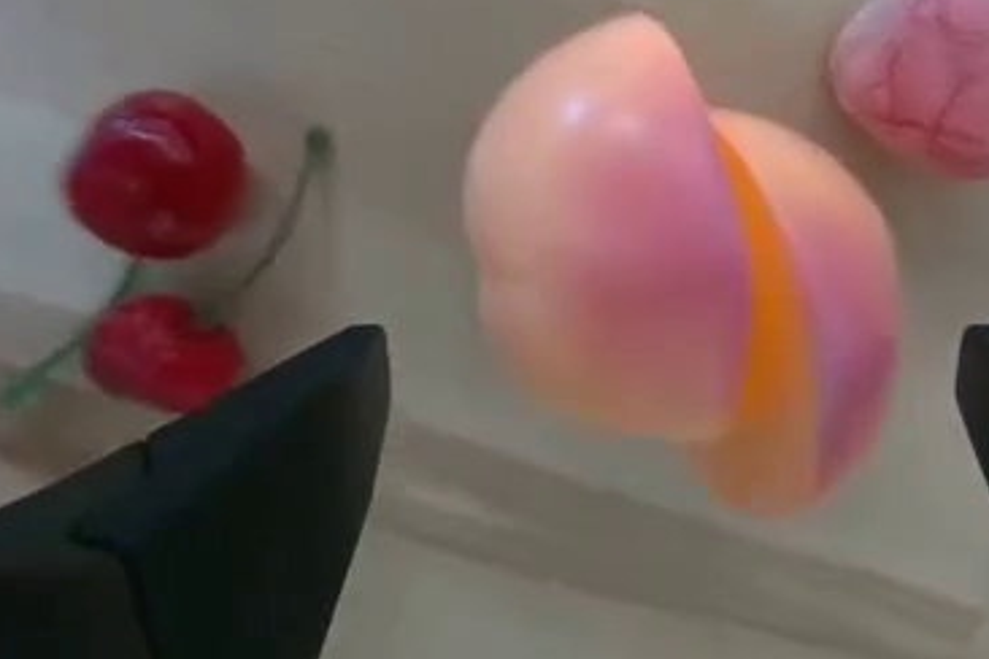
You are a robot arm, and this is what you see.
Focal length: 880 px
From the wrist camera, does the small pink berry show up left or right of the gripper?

right

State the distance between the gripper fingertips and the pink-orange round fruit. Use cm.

1.5 centimeters

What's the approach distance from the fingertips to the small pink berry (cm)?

1.5 centimeters

